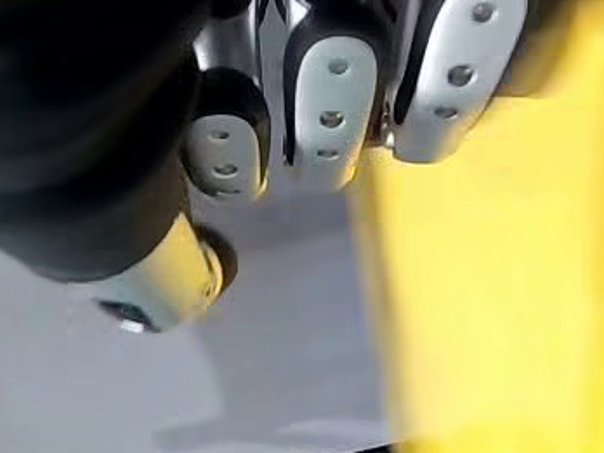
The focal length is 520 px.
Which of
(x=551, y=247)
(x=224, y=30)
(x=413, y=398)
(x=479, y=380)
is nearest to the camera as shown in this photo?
(x=224, y=30)

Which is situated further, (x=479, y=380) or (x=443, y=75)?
(x=479, y=380)

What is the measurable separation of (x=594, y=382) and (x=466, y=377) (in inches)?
1.89

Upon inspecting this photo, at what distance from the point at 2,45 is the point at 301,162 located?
0.211 ft

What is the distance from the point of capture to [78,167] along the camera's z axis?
7.6cm

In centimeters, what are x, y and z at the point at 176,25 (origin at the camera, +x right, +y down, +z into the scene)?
(-1.8, -2.8, 7.2)

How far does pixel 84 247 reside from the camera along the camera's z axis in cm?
8.7

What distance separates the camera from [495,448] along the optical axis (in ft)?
0.697

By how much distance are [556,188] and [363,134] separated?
0.054 metres

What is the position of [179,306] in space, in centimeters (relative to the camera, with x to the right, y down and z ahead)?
(-3.0, 2.0, 12.9)

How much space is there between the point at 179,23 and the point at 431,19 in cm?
4.4

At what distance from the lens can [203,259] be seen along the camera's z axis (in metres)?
0.131

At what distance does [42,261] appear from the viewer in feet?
0.284

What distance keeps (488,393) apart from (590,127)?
0.388 feet

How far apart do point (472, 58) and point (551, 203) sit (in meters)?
0.057

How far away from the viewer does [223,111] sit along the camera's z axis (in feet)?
0.330

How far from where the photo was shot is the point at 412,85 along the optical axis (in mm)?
101

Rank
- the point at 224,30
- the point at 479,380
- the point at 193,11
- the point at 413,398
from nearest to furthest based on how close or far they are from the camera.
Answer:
the point at 193,11
the point at 224,30
the point at 479,380
the point at 413,398

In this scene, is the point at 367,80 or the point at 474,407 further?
the point at 474,407

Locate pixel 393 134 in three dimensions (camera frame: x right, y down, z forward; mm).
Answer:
(20, -20, 114)

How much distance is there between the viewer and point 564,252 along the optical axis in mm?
150

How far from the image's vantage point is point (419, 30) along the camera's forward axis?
0.304 feet

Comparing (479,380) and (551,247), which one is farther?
(479,380)
